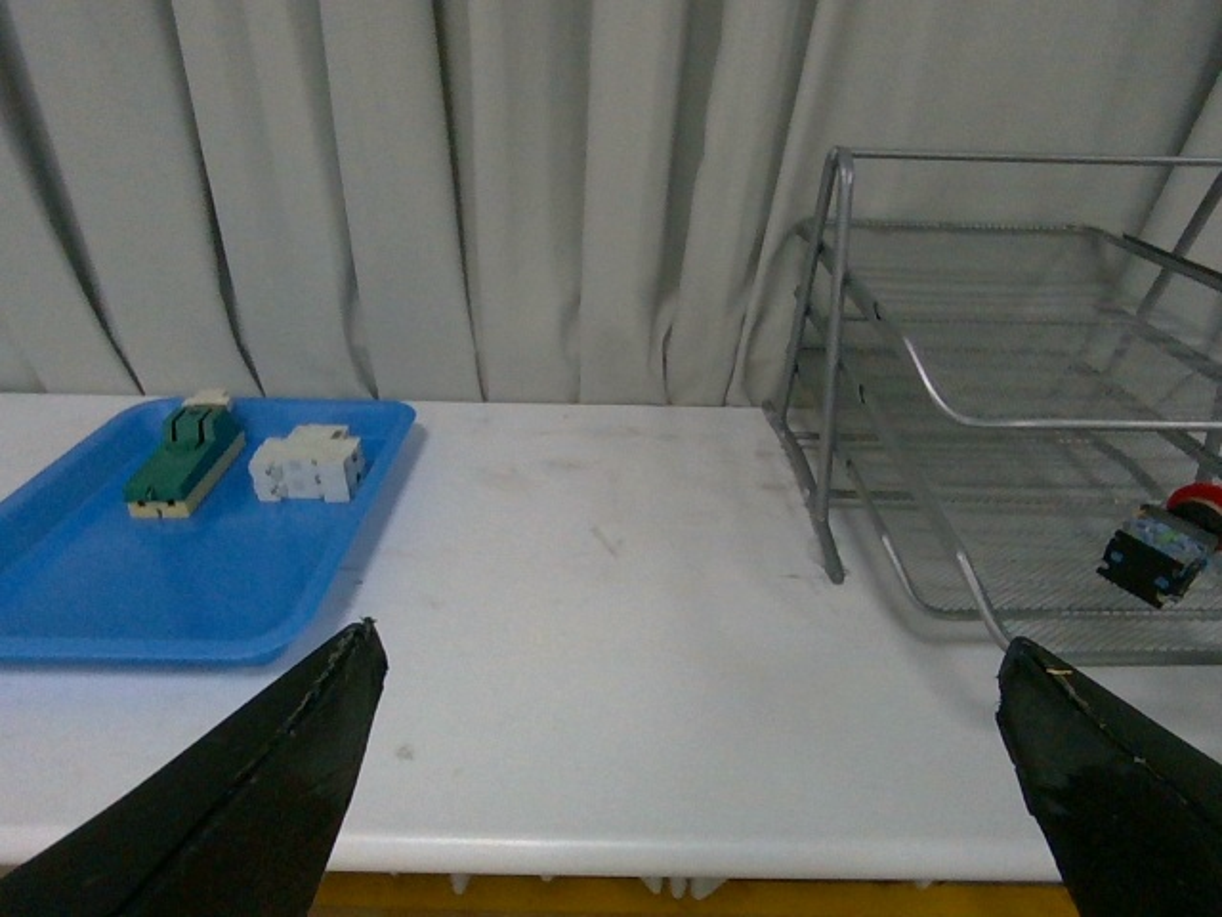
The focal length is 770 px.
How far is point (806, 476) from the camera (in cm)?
61.4
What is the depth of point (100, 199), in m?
0.633
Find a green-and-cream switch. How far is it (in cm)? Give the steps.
Position in the image: (186, 457)
Opposite edges: (145, 518), (228, 401)
Apparent span = √((228 − 145)² + (518 − 401)²) = 143 px
Actual span ≈ 11.8 cm
Depth = focal length × actual span / apparent span = 770 × 11.8 / 143 = 63.5 cm
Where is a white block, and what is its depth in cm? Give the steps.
Position in the image: (312, 465)
Opposite edges: (249, 464), (363, 464)
Apparent span = 363 − 249 = 114 px
Actual span ≈ 8.4 cm
Depth = focal length × actual span / apparent span = 770 × 8.4 / 114 = 56.7 cm
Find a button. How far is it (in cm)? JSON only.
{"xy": [1159, 551], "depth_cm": 34.9}
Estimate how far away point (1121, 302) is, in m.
0.655
